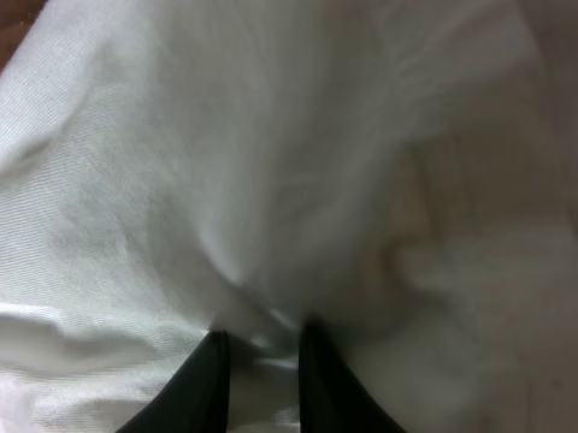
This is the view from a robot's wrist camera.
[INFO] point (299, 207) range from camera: 8.9 cm
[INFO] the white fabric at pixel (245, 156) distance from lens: 8.9 cm
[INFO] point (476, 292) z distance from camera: 8.8 cm
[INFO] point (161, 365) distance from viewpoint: 10.2 cm
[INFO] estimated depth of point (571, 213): 8.8 cm
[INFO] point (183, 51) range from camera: 8.6 cm
